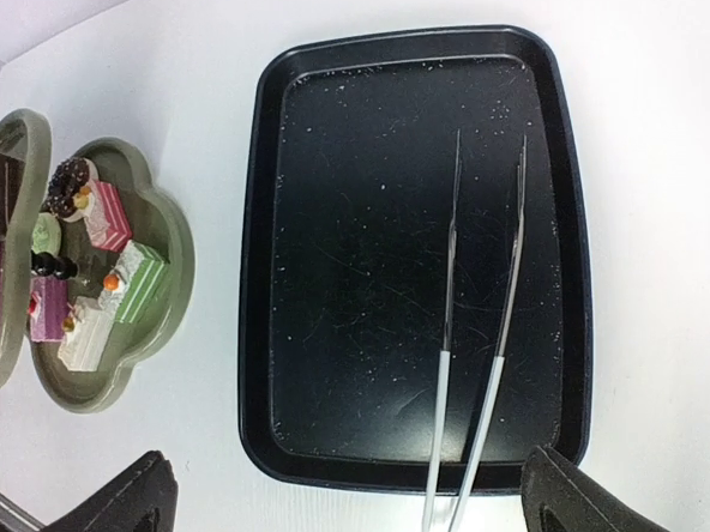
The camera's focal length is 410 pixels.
the spot at pixel 245,268 camera distance	0.29 m
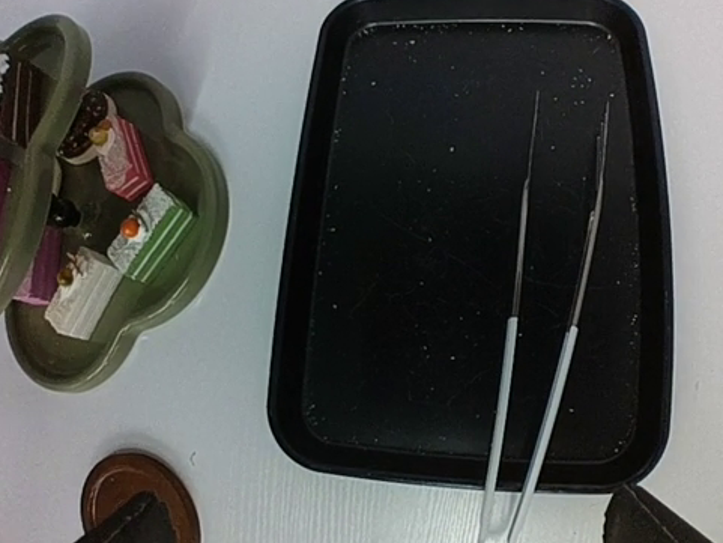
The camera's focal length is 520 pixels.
the spot at pixel 77,33 camera distance	0.27 m
